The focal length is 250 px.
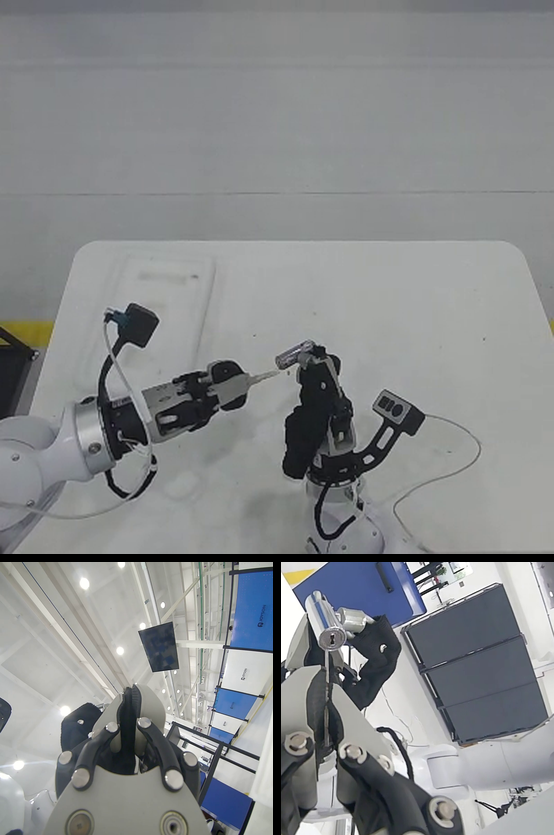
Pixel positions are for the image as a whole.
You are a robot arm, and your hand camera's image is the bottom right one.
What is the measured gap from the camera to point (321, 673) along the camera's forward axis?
120 mm

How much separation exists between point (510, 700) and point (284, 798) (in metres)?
4.429

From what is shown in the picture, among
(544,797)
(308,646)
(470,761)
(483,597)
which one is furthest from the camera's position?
(483,597)

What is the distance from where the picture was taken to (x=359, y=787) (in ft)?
0.276

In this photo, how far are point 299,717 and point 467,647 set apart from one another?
13.293ft

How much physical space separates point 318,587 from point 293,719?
3.883 ft

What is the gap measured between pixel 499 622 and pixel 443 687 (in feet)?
3.982

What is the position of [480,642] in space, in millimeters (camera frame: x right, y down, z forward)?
(874, -810, 3943)

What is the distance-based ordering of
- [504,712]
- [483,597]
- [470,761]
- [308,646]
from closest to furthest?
[308,646] → [470,761] → [483,597] → [504,712]

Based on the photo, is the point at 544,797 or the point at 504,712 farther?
the point at 504,712

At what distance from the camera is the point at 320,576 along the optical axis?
3.456 feet

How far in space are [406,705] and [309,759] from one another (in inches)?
125.29

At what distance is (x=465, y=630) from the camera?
3910 millimetres

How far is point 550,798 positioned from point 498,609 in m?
3.751

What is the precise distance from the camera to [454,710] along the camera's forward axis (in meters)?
4.471

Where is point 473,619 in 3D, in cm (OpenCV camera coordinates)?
(76.8, -111.8, 382.7)

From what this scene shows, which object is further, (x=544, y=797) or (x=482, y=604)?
(x=482, y=604)

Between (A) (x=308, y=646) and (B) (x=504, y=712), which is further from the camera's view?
(B) (x=504, y=712)

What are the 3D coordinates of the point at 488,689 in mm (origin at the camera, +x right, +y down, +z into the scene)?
(1022, -149, 4241)

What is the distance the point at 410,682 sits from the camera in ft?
12.362

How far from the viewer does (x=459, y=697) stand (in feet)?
14.298

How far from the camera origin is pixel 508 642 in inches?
153.64

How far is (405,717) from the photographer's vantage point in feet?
10.108
